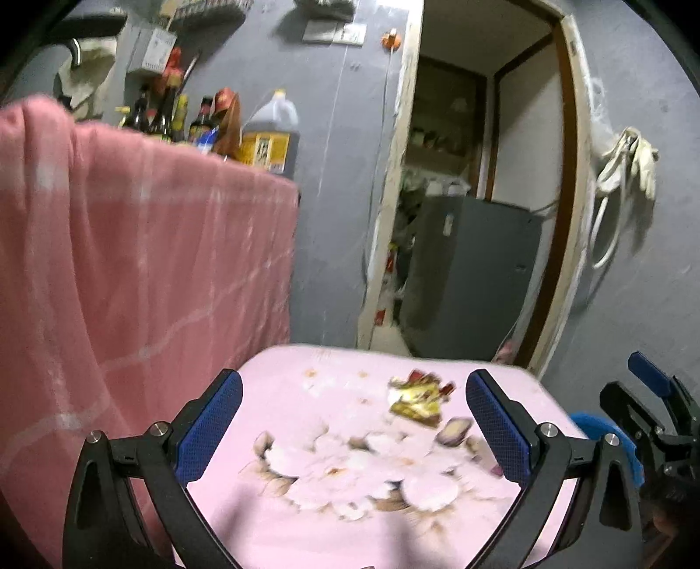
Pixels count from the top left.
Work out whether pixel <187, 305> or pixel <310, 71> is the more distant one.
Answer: Pixel <310, 71>
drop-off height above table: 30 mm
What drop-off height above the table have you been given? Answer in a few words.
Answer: 30 mm
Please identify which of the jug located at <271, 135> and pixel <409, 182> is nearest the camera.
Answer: The jug located at <271, 135>
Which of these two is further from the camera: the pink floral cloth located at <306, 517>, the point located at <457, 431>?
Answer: The point located at <457, 431>
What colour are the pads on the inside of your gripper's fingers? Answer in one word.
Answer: Blue
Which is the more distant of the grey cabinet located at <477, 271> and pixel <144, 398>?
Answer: The grey cabinet located at <477, 271>
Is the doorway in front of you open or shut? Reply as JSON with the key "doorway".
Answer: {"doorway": "open"}
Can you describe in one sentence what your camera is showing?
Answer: Your gripper is held over a table with a pink floral cover, with a pink cloth hanging on the left, bottles behind it, and a doorway to another room ahead.
